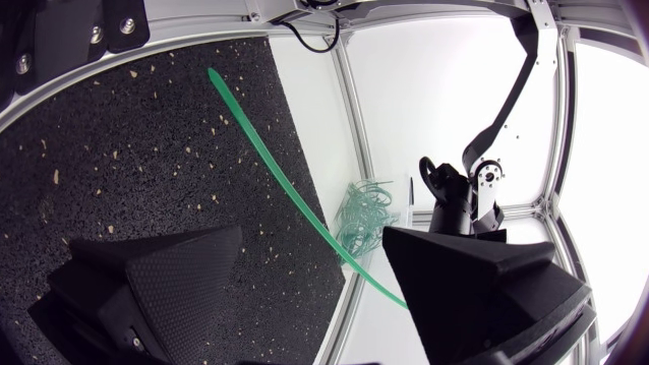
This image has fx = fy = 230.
Operator: What is the depth value of the spot at <239, 148>? Reply in plain English.
Robot: About 25.9 centimeters from the camera.
Operator: From the camera, how far is the spot at <238, 192>? Reply in plain English.
Robot: I'd say 25.6 centimeters.
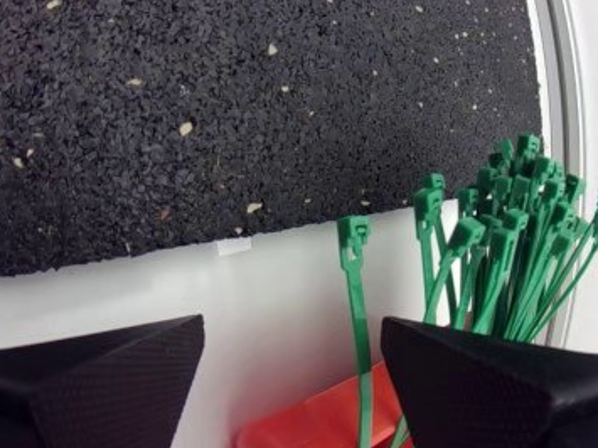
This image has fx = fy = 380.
Operator: What is the depth value of the spot at <543, 49>? Reply in plain English.
Robot: About 34.8 centimeters from the camera.
Operator: From the camera, how far is the spot at <347, 170>? Reply in plain English.
Robot: I'd say 16.5 centimeters.
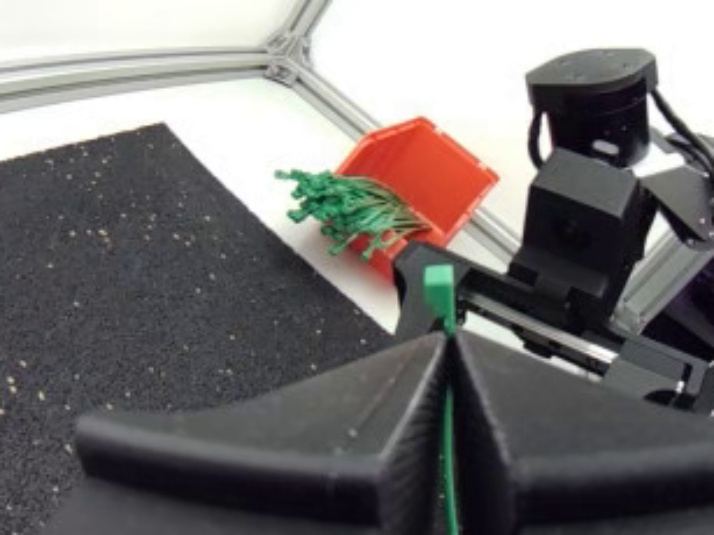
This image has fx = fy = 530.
Operator: What is the depth value of the spot at <670, 371>? Reply in plain English.
Robot: About 20.1 centimeters from the camera.
Operator: From the camera, how far is the spot at <308, 70>? Reply in plain English.
Robot: I'd say 86.5 centimeters.
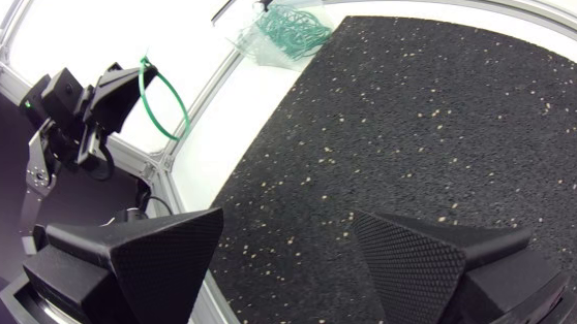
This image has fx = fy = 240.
Operator: What is the depth value of the spot at <121, 52>? Reply in plain English.
Robot: About 50.9 centimeters from the camera.
Operator: From the camera, how far is the spot at <214, 43>? Reply in plain English.
Robot: I'd say 67.0 centimeters.
